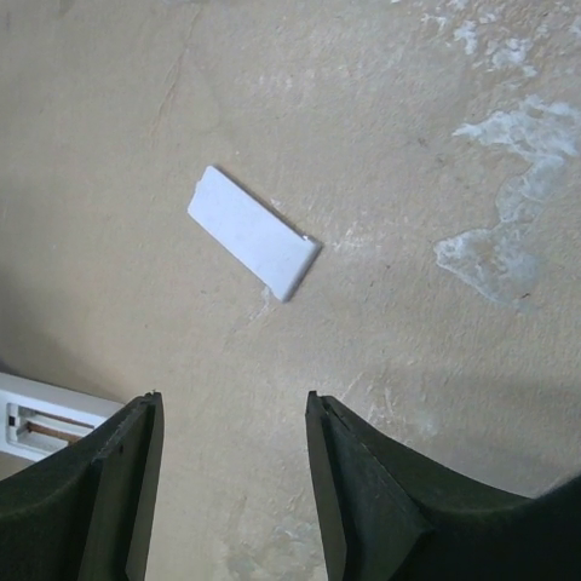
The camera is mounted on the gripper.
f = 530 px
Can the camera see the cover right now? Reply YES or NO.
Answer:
YES.
